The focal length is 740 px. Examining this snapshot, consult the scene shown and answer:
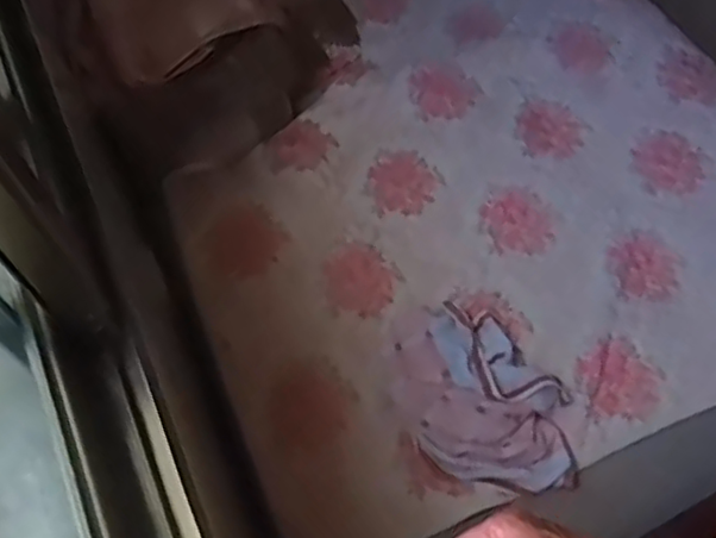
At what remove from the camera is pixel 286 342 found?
3.574 ft

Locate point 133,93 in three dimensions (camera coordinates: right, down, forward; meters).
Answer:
(-0.376, -0.294, 1.234)

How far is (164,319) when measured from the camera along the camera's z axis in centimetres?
110.1

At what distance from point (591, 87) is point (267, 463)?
0.874 metres

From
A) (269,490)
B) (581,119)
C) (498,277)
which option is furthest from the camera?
(581,119)

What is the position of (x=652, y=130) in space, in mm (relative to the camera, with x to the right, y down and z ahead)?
(521, -245, 1301)

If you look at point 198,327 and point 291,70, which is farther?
point 291,70

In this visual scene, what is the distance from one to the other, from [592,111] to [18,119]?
101.6 centimetres

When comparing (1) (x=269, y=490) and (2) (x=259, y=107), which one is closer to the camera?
(1) (x=269, y=490)

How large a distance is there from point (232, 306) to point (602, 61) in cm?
80.9

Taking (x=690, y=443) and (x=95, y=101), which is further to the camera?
(x=95, y=101)

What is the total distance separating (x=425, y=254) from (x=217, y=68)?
49.2 centimetres

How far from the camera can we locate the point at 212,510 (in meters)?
1.019

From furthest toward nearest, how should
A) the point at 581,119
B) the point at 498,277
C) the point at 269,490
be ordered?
1. the point at 581,119
2. the point at 498,277
3. the point at 269,490

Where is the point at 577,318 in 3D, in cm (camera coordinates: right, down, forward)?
(33.9, 7.6, 113.6)

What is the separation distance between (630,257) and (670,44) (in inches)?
17.33

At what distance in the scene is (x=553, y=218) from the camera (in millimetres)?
1217

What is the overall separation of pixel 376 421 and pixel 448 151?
0.507 metres

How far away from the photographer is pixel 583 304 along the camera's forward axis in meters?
1.149

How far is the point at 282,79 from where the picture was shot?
1313 millimetres

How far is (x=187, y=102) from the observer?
127.4 cm

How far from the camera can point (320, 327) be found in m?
1.086

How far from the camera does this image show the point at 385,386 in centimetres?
103.7
